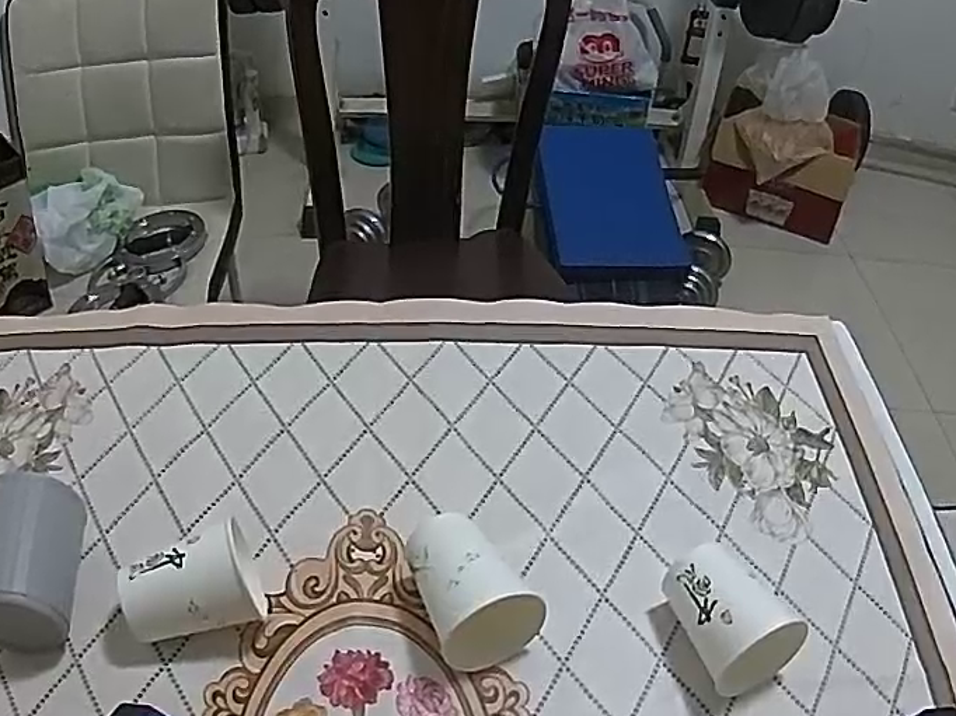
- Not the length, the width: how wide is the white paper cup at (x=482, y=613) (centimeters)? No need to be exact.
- 6 cm.
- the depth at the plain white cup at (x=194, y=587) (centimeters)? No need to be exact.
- 52 cm.
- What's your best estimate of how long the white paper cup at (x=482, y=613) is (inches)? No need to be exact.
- 4 in.
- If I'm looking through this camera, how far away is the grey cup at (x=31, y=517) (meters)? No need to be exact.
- 0.51 m.
